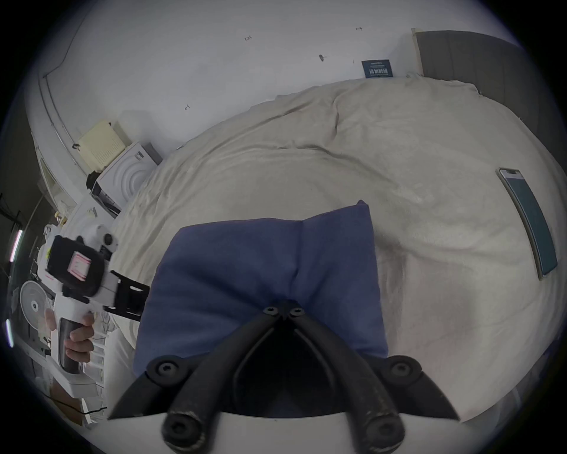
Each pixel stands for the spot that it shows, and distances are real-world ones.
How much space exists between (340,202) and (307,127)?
22.4 centimetres

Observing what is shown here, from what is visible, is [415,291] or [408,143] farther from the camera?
[408,143]

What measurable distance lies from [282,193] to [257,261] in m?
0.113

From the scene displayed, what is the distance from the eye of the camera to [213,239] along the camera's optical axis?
14.4cm

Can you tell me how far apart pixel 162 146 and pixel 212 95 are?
77.7 centimetres

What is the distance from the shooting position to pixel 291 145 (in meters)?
0.275

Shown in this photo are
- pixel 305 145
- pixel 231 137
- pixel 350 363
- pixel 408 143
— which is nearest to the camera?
pixel 350 363

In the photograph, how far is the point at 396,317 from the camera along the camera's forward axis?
8.9cm

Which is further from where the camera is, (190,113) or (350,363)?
(190,113)

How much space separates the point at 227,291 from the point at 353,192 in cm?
15.6

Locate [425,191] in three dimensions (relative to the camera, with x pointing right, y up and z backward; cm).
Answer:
(15.1, 3.7, -13.3)

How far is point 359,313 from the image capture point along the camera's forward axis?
87 millimetres

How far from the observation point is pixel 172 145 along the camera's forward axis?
46.94 inches

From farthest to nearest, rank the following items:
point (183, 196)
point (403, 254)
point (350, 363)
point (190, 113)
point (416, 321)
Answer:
1. point (190, 113)
2. point (183, 196)
3. point (403, 254)
4. point (416, 321)
5. point (350, 363)

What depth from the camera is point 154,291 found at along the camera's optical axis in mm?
111

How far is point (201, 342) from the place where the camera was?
8.7cm

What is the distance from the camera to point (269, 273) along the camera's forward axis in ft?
0.399

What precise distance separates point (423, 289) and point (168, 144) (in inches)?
70.30

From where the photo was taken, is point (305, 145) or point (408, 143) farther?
point (305, 145)

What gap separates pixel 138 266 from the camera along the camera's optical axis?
0.839ft

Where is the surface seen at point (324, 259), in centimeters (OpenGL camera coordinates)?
(2.9, -2.2, -11.3)

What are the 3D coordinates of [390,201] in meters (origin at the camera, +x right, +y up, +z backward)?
(0.107, 0.026, -0.145)

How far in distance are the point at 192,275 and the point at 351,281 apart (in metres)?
0.121
